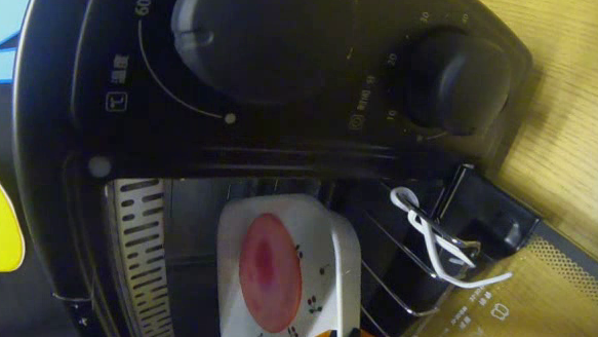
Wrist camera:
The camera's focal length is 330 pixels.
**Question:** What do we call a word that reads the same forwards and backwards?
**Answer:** It is called a palindrome.

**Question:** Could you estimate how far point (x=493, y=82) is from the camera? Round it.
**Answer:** 3 in

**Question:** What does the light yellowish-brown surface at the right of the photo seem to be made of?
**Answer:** Wood

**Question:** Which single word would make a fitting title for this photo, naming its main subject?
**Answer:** Oven

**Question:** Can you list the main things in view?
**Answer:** There is a black toaster oven with two knobs, a white dish, a pinkish-red oval object, a white cord-like item and a wood-grain surface.

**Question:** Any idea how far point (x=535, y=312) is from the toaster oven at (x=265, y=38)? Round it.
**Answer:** 7 in

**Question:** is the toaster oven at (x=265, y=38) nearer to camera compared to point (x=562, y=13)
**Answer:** yep

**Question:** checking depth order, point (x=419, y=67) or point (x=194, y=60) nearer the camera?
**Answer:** point (x=194, y=60)

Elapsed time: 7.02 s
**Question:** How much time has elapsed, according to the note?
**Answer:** The elapsed time is 7.02 seconds.

